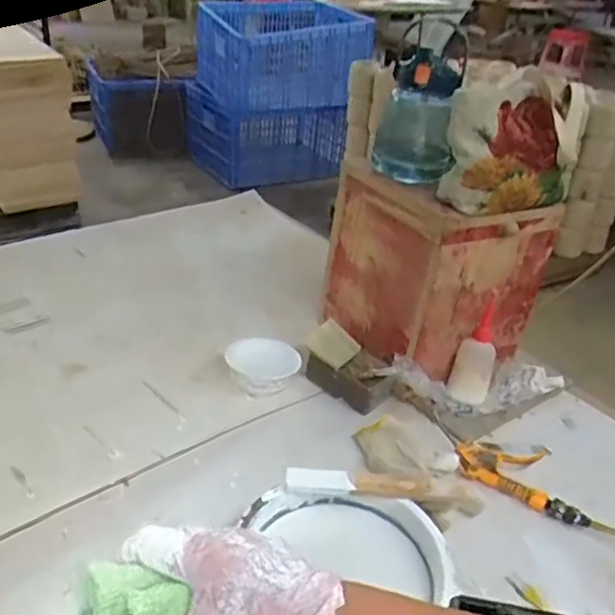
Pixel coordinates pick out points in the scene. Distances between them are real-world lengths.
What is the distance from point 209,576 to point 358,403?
660 millimetres

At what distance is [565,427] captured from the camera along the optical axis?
0.994m

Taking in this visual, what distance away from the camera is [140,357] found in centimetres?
100.3

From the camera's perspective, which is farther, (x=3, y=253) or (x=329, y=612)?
(x=3, y=253)

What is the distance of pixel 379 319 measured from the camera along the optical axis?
1.021m

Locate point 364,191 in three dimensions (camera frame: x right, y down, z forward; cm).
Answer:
(8.7, -17.7, 98.1)

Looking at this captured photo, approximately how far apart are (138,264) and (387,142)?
1.916 ft

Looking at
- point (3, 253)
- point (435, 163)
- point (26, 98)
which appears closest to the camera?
point (435, 163)

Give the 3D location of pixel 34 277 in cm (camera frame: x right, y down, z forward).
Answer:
(-51.0, -5.5, 119.5)

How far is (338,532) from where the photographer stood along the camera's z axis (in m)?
0.735

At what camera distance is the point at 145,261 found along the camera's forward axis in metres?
1.302

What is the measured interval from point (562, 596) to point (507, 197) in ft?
1.658

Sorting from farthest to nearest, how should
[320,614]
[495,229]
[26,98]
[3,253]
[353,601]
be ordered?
1. [26,98]
2. [3,253]
3. [495,229]
4. [353,601]
5. [320,614]

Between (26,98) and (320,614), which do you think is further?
(26,98)

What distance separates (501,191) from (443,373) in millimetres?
298

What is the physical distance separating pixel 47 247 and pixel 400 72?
798 millimetres

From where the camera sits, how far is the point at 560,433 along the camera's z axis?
38.42 inches

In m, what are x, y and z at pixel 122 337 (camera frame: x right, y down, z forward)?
(-0.308, 0.049, 1.067)

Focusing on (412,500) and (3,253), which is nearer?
(412,500)

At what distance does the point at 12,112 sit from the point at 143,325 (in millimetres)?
1860

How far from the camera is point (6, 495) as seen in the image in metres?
0.765

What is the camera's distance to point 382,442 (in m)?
0.882

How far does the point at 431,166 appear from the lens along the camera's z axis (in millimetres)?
1006
